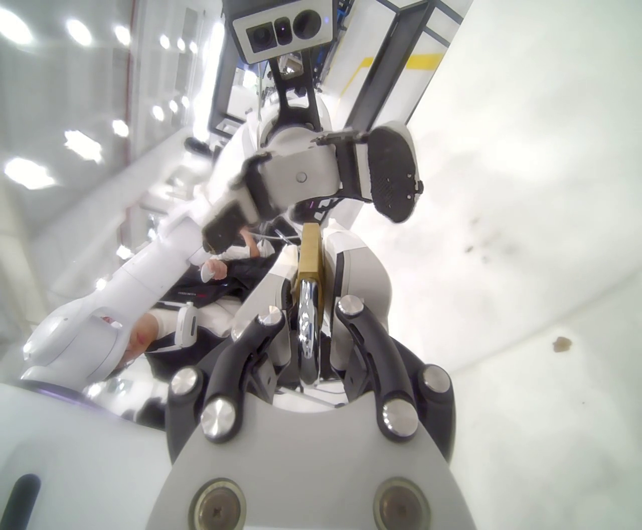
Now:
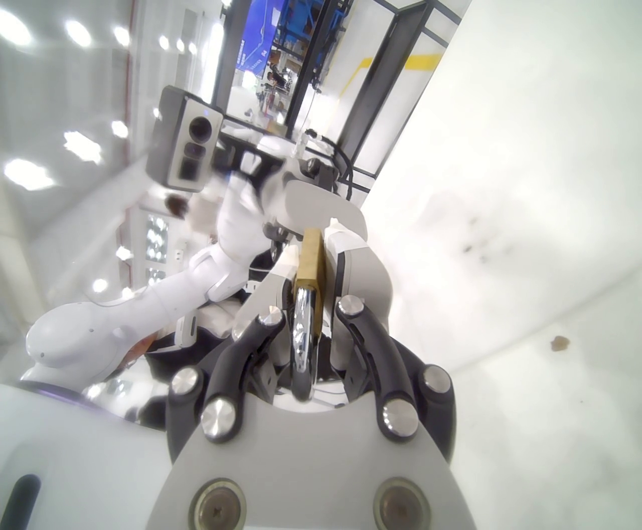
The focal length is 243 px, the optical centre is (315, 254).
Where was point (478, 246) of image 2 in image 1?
[479, 247]
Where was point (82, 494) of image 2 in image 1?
[83, 493]
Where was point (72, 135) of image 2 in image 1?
[73, 134]
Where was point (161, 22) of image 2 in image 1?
[162, 21]
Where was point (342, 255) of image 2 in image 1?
moved
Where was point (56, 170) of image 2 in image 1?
[57, 169]
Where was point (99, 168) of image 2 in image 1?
[99, 167]
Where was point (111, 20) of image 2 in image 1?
[112, 19]
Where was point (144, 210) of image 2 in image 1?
[145, 209]
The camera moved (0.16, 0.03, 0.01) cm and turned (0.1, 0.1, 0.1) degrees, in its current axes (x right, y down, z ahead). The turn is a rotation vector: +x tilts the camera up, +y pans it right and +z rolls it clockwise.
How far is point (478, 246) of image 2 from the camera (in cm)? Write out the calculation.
Same point in image 1: (479, 247)
Lens distortion: small
Corrected for the turn = (479, 247) rotated by (-0.1, -0.1, -0.1) degrees = (478, 247)
Disparity in y = 247 - 246 = 1 px, too small to triangulate
Depth by eye ~ 26.7 cm
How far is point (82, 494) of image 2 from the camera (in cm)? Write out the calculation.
Same point in image 1: (83, 493)
Lens distortion: too large to triangulate
Depth by eye ~ 21.6 cm
